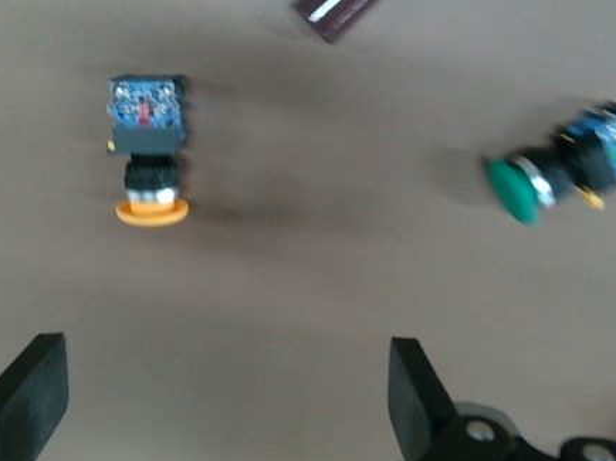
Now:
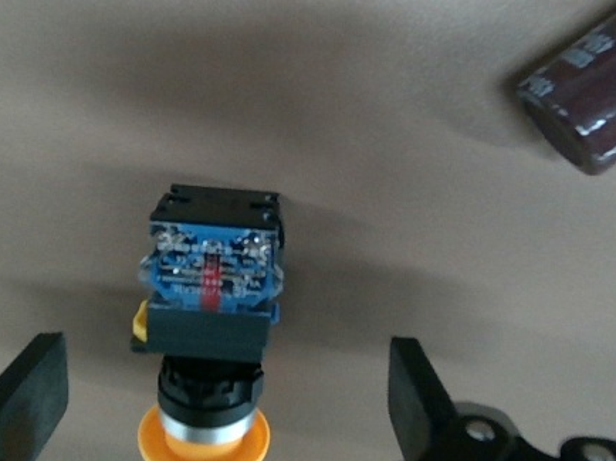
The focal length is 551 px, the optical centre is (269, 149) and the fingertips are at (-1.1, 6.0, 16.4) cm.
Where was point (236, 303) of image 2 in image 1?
[157, 123]
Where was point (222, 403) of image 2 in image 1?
[155, 179]
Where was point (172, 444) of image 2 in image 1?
[133, 207]
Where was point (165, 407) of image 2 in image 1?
[128, 186]
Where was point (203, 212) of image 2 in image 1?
[138, 79]
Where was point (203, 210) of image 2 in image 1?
[138, 76]
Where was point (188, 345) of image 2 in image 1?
[135, 147]
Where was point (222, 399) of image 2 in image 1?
[155, 177]
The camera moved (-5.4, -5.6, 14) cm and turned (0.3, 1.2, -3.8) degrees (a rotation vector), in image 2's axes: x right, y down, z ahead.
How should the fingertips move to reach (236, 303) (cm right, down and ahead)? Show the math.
Match in image 1: (157, 123)
Lens distortion: small
Without the rotation = (157, 123) rotated by (-0.3, -1.2, 3.8) degrees = (147, 118)
Shift in y = 118 - 303 = -185 px
Pixels from centre = 118 - 149 = -31 px
Depth = (focal length * move down - pixels from centre * move ahead) / shift = (551 * (-5.6) - (-31) * 14) / (-185) = (-3085.6 - (-434)) / (-185) = -2651.6 / (-185) = 14.3 cm
Right of the camera = (x - centre x) * depth / focal length = (236 - 269) * 14.3 / 551 = -0.9 cm
Down from the camera = (y - centre y) * depth / focal length = (303 - 149) * 14.3 / 551 = 4.0 cm
From the fingertips = (right, down, depth) - fingertips = (-0.9, 4.0, 14.3) - (-1.1, 6.0, 16.4) = (0.2, -2.0, -2.1) cm
Between the fingers? no
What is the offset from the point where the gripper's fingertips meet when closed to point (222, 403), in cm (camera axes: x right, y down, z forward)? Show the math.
Match in image 1: (155, 179)
Lens distortion: small
Without the rotation = (155, 179) rotated by (-0.3, -1.2, 3.8) degrees = (141, 174)
Shift in y = 174 - 403 = -229 px
Pixels from centre = 174 - 149 = 25 px
Depth = (focal length * move down - pixels from centre * move ahead) / shift = (551 * (-5.6) - 25 * 14) / (-229) = (-3085.6 - 350) / (-229) = -3435.6 / (-229) = 15.0 cm
Right of the camera = (x - centre x) * depth / focal length = (222 - 269) * 15.0 / 551 = -1.3 cm
Down from the camera = (y - centre y) * depth / focal length = (403 - 149) * 15.0 / 551 = 6.9 cm
From the fingertips = (right, down, depth) - fingertips = (-1.3, 6.9, 15.0) - (-1.1, 6.0, 16.4) = (-0.2, 0.9, -1.4) cm
Between the fingers? yes
